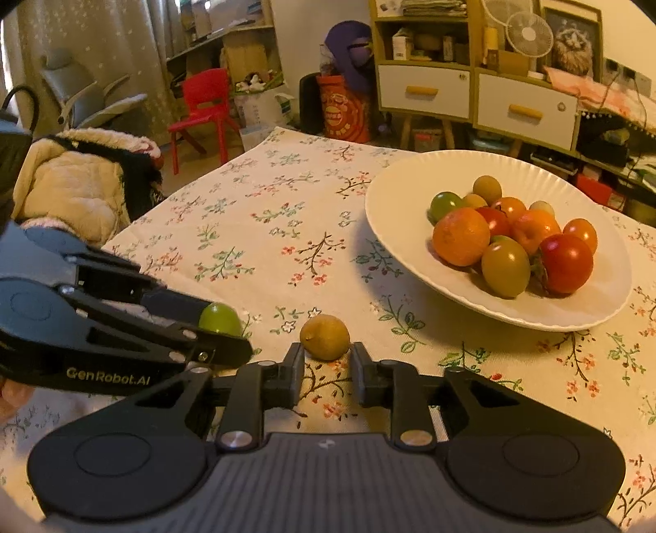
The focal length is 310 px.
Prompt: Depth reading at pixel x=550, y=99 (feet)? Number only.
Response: 2.1

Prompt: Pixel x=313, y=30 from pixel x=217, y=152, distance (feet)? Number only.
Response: 2.9

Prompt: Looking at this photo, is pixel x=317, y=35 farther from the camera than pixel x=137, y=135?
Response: No.

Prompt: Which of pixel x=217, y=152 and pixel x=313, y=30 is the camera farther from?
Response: pixel x=217, y=152

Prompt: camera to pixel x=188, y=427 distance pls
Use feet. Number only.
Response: 0.2

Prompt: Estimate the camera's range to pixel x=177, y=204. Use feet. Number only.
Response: 1.1

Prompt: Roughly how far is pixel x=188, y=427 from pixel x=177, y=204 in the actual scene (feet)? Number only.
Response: 1.2

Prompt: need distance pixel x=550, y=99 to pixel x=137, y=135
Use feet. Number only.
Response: 7.6

